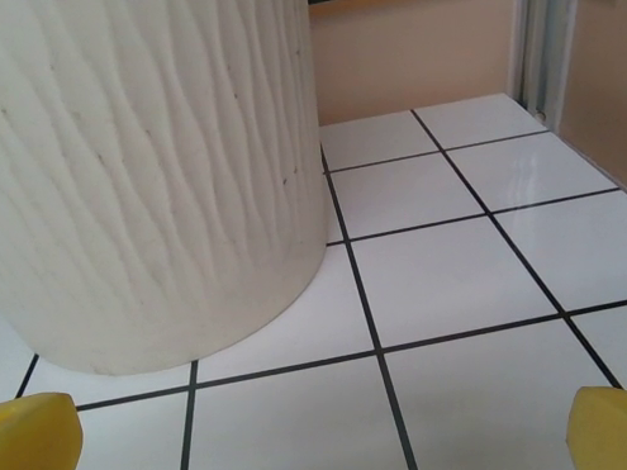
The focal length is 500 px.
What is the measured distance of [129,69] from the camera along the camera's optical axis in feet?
0.59

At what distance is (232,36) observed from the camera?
20.0 centimetres

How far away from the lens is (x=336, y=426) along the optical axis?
0.23 m

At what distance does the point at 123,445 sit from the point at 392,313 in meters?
0.15

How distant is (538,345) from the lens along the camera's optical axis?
0.821 ft

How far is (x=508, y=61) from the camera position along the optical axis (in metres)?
0.51

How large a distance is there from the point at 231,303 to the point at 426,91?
1.166ft

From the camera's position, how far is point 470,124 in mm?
459

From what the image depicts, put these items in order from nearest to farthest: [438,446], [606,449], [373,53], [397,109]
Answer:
[606,449]
[438,446]
[373,53]
[397,109]

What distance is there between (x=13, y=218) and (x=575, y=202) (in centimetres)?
33.3

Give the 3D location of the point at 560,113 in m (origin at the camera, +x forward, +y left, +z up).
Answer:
(0.481, -0.239, 0.118)

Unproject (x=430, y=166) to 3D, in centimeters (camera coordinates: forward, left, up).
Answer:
(40.8, -9.5, 5.6)

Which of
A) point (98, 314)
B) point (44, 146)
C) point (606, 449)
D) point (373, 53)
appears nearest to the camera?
point (606, 449)

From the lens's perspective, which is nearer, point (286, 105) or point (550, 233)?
point (286, 105)

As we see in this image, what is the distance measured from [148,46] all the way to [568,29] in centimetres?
41.2

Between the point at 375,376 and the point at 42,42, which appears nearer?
the point at 42,42

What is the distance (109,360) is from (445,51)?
1.377 ft

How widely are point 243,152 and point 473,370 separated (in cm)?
15.2

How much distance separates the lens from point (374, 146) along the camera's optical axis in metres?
0.45

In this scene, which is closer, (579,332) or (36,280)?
(36,280)

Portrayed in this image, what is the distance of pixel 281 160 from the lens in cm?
25.2

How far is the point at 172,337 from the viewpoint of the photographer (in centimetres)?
26.2

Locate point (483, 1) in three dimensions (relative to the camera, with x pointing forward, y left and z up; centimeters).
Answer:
(47.7, -16.3, 22.4)
